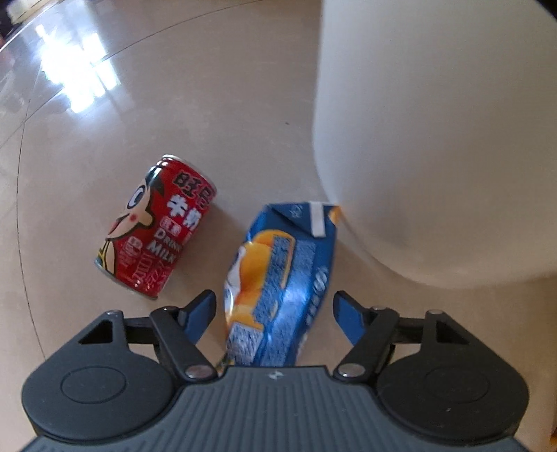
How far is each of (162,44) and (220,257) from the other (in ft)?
1.09

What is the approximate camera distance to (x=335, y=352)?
0.516 ft

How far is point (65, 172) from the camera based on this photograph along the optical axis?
0.662 feet

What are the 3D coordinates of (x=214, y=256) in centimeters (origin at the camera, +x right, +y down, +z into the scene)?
(-4.8, 1.7, 17.8)

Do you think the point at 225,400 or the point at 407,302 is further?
the point at 407,302

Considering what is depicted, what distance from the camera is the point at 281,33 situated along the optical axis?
0.896 ft

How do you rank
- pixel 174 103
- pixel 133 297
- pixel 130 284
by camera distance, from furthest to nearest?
pixel 174 103 → pixel 133 297 → pixel 130 284

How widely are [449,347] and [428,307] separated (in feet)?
0.39

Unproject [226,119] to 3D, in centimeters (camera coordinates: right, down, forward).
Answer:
(-5.2, -10.4, 21.8)

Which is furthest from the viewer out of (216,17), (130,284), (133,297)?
(216,17)

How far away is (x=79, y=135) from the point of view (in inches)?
8.58

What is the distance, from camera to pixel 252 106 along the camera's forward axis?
22.3cm

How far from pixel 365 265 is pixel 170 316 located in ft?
0.44

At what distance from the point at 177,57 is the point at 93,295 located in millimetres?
290

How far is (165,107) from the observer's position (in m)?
0.22

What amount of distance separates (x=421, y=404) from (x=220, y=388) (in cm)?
4.8

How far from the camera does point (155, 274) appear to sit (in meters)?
0.15

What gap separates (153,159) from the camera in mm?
203

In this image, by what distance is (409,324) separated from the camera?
87 millimetres

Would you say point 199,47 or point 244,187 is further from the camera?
point 199,47

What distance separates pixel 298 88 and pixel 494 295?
268 mm

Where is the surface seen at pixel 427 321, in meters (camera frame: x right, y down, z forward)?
(0.053, 0.032, 0.081)

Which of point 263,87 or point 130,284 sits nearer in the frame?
point 130,284
